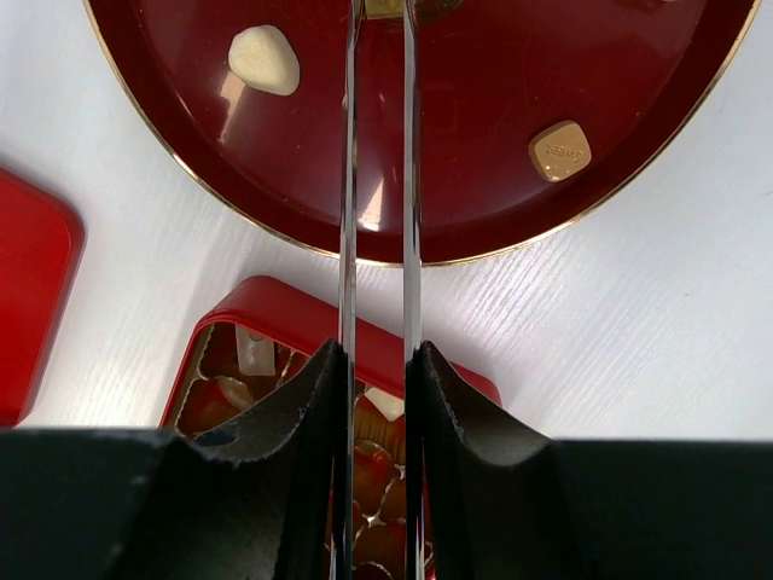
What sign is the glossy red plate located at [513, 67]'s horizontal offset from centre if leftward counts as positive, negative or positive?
negative

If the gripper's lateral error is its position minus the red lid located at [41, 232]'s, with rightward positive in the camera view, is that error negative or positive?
positive

